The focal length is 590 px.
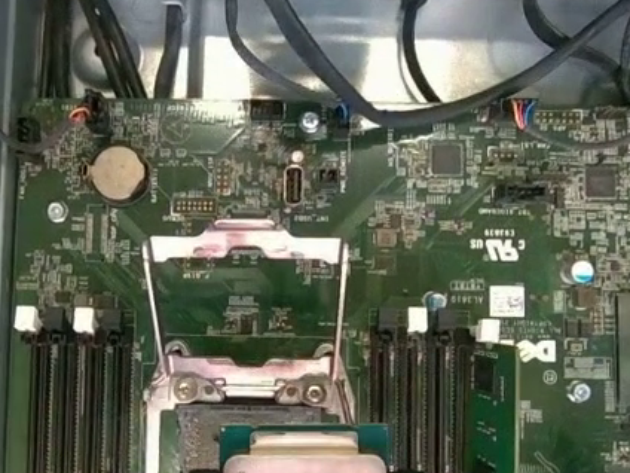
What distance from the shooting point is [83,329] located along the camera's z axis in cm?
19.7

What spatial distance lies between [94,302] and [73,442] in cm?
5.1

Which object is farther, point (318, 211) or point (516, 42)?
point (516, 42)

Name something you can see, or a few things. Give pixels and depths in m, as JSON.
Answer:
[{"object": "cpu cover", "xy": [244, 246], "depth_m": 0.217}]

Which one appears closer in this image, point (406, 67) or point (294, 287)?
point (294, 287)

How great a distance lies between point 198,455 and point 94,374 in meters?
0.048

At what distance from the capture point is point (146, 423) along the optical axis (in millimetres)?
207

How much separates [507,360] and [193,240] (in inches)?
4.53

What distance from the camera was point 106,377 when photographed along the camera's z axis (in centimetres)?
20.9

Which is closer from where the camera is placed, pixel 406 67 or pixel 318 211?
pixel 318 211

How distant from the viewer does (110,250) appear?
0.215 m

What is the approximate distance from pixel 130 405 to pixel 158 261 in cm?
5.4

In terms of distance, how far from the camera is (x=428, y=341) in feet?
0.697

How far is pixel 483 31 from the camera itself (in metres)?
0.249

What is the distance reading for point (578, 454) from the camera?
0.218 metres

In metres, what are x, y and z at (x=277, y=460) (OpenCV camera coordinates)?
(-0.010, 0.058, 0.151)

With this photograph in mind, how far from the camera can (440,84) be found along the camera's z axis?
0.801 ft

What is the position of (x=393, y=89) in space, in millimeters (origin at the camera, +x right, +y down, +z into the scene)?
(31, -59, 243)
